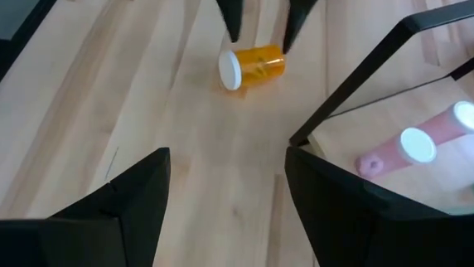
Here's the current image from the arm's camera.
How much left-right adjustment before the fingers are lined up with the orange bottle @ (252, 66)?
a. 3.8 centimetres right
b. 3.8 centimetres left
a
How much left-right adjustment before the fingers are lined up with the small bottle @ (408, 150)?
a. 13.2 centimetres left
b. 13.2 centimetres right
b
Vertically, in the gripper's view, how far is the white cap @ (228, 63) from the jaws' center line, in centimeters?
0.5 centimetres up
